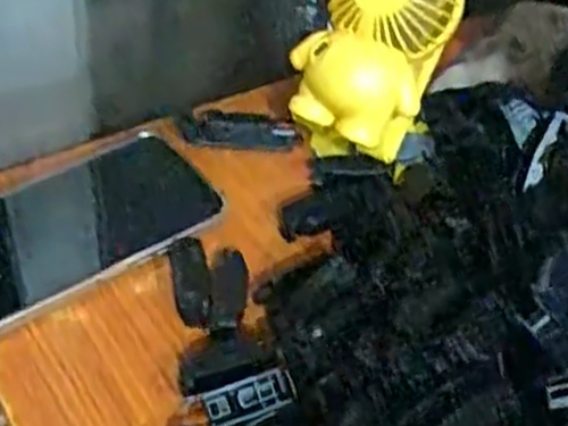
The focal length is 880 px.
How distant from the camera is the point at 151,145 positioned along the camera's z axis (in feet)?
1.662

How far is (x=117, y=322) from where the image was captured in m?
0.424

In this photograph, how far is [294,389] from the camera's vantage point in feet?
1.251

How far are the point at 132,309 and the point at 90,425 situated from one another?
0.063m

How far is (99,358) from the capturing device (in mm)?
411

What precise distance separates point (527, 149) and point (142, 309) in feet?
0.706

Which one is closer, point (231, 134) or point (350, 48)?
point (350, 48)

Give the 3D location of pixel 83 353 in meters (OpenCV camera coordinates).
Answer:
(-0.095, 0.067, 0.413)

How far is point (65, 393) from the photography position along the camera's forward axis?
0.400 m

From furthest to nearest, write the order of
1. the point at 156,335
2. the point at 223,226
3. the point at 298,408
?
the point at 223,226
the point at 156,335
the point at 298,408

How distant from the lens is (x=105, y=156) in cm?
50.1

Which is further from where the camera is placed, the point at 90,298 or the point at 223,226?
the point at 223,226

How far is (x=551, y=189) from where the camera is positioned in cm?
43.8

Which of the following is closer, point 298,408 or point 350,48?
point 298,408

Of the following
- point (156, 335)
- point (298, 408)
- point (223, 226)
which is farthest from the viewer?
point (223, 226)

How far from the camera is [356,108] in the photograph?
17.30 inches

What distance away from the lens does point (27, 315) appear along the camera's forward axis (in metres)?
0.417

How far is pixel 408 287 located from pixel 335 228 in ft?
0.250

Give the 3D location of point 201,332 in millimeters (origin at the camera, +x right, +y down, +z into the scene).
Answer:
(-40, 58, 428)

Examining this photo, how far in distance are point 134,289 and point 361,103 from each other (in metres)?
0.147

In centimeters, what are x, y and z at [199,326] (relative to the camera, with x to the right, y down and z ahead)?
(-4.2, 5.6, 43.0)

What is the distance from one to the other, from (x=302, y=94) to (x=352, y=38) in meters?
0.043
